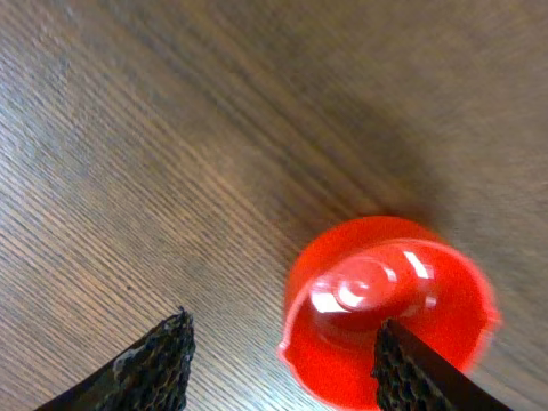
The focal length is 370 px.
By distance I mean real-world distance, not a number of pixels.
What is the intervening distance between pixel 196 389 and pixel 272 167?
8.7 cm

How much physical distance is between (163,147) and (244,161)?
27 mm

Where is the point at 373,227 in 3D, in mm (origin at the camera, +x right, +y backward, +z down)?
(32, -116, 7)

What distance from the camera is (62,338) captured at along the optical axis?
13.5cm

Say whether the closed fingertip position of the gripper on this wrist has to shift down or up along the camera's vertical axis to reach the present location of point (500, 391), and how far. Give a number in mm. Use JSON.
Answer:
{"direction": "down", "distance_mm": 40}

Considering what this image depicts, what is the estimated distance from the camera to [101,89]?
121 millimetres

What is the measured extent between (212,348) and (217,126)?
0.080 meters

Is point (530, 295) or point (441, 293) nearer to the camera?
point (441, 293)

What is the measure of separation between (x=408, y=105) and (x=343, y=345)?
0.084 meters

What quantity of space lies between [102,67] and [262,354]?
0.370ft

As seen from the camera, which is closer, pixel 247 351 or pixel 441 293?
pixel 441 293

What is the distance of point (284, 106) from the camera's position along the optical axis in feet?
0.406

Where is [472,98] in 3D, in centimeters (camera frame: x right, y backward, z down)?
(6.9, -12.5, -3.7)

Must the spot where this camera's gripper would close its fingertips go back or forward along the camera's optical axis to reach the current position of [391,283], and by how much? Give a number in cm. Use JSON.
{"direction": "forward", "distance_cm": 2.6}

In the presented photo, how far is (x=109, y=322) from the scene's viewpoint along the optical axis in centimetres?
13.4

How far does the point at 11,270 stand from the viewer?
13.0 cm

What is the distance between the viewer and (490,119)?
0.414 feet

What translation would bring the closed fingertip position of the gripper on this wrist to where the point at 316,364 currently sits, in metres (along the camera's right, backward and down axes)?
(0.010, -0.018, 0.015)

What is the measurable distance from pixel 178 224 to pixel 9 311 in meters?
0.067

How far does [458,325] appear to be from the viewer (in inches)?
4.34

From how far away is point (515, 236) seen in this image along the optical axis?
5.24 inches

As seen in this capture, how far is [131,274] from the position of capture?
0.431ft

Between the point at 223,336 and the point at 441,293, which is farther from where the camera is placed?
the point at 223,336

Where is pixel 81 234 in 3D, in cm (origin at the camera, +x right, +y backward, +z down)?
(-6.5, -12.9, 1.0)

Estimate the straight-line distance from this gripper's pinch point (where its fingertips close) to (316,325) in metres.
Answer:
0.030
